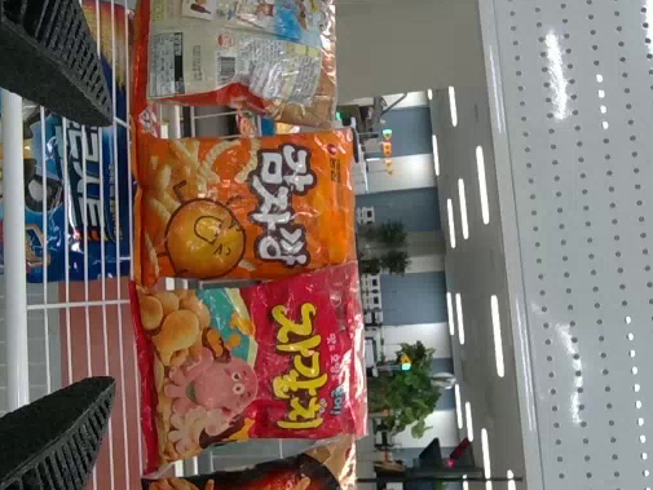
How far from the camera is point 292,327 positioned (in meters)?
0.468

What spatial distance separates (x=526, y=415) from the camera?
1.552 ft

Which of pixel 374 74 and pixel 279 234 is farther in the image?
pixel 374 74

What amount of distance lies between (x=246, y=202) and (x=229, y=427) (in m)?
0.204

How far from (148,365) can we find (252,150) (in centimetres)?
21.8

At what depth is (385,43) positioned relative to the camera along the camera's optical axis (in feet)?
6.094

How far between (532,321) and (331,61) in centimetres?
32.0

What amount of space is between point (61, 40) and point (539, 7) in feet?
1.713

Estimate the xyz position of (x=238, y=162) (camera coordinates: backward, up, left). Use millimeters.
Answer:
(-479, 78, 83)

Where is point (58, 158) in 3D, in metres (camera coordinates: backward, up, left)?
(-0.462, 0.080, 0.247)

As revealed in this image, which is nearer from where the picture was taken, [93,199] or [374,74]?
[93,199]

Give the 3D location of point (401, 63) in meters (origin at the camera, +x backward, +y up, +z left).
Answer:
(-1.956, 0.694, -0.286)

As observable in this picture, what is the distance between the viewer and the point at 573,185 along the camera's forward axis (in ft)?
1.620

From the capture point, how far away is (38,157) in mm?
457

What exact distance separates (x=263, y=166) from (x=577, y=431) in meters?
0.380

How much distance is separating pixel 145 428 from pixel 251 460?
0.105 m

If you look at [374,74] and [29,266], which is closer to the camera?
[29,266]

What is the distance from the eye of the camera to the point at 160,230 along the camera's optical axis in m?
0.455

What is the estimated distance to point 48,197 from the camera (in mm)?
460

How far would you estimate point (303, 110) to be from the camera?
512mm

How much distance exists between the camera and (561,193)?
0.495 metres
